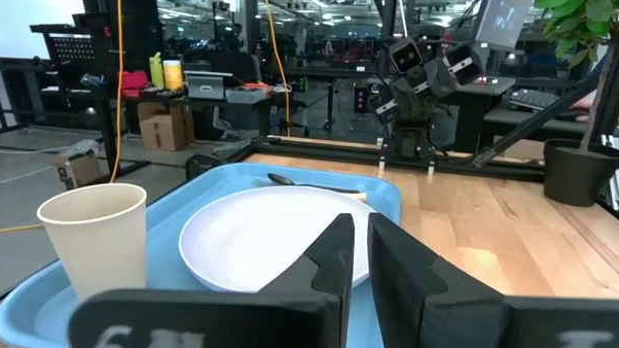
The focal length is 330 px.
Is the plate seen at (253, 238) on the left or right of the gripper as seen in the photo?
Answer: left
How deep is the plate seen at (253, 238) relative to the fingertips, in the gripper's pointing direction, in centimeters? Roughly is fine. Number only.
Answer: 29
